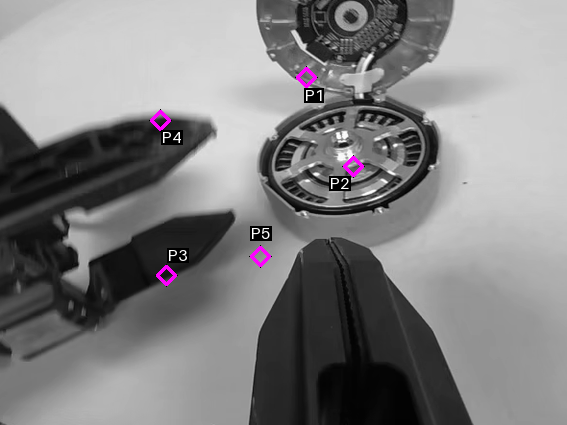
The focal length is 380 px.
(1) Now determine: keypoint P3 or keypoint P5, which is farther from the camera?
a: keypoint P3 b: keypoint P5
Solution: b: keypoint P5
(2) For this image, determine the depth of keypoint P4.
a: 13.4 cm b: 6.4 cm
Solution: a: 13.4 cm
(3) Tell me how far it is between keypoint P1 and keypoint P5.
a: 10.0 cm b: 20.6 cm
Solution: a: 10.0 cm
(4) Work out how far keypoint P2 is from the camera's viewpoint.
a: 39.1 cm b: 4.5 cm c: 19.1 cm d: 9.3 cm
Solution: c: 19.1 cm
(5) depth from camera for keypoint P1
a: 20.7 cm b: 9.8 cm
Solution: a: 20.7 cm
